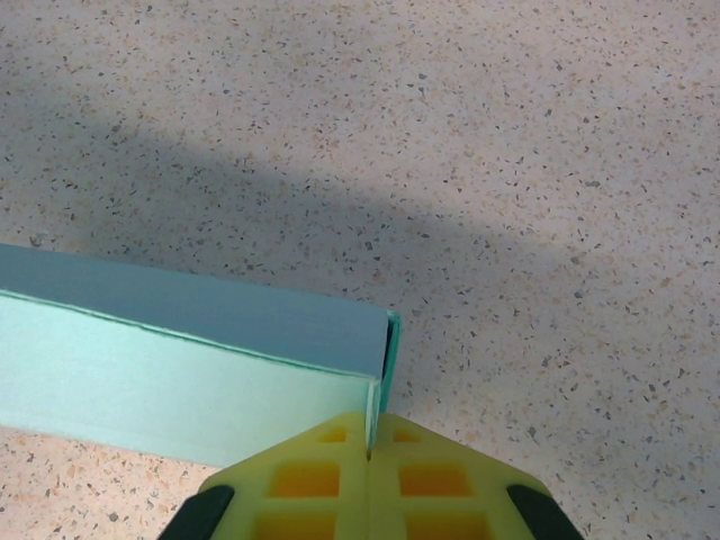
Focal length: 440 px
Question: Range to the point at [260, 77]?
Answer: Approximately 24.8 centimeters.

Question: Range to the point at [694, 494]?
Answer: Approximately 18.4 centimeters.

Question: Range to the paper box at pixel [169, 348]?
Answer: Approximately 8.9 centimeters.

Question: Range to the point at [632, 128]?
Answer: Approximately 23.5 centimeters.

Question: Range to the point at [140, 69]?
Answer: Approximately 25.1 centimeters.

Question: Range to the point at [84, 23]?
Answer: Approximately 26.0 centimeters.

